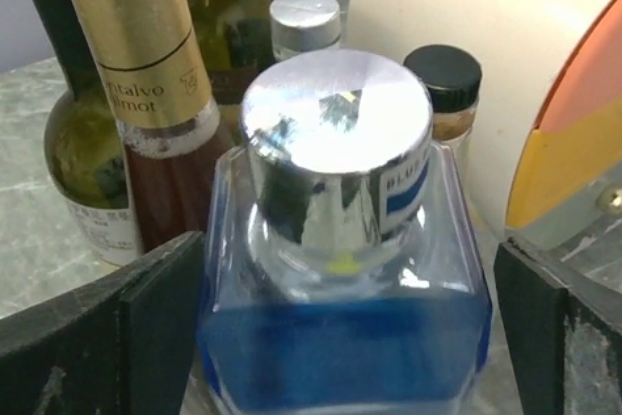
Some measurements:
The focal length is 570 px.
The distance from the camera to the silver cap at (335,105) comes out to 100 mm.
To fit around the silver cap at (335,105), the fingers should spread 32 mm.
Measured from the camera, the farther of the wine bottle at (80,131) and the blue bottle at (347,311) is the wine bottle.
